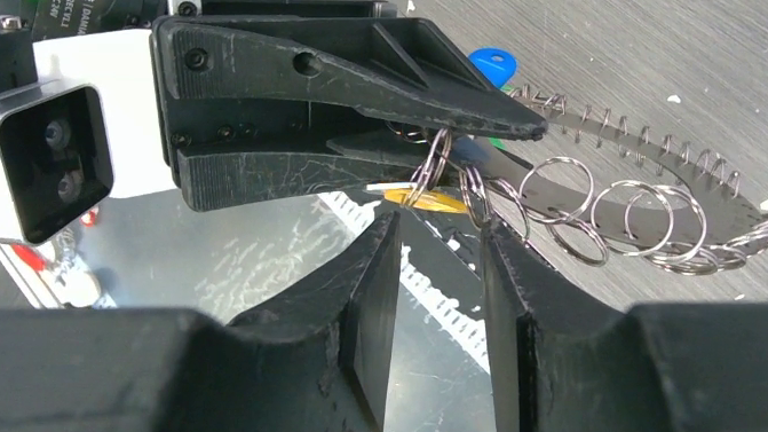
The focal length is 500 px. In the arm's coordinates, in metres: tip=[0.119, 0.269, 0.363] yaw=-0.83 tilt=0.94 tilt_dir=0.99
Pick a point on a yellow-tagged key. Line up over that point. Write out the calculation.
Yellow-tagged key: at (428, 199)
Spot straight below the gripper: (562, 194)
Gap right in the image ≈ -0.013 m
Gap up in the image ≈ 0.008 m
Image right, in the arm's axes = (cos(yaw), sin(yaw)) = (cos(-0.83), sin(-0.83)) = (0.675, -0.738)
Image up, in the arm's axes = (-sin(yaw), cos(yaw)) = (0.738, 0.675)
Move = gap right × image right + gap up × image up = -0.013 × (0.675, -0.738) + 0.008 × (0.738, 0.675) = (-0.003, 0.015) m
Goal = tip + move = (0.119, 0.269) + (-0.003, 0.015) = (0.116, 0.284) m
Length of the move = √((-0.003)² + 0.015²) = 0.015 m
Lined up to begin with (within 0.02 m)? 0.015 < 0.02, so yes
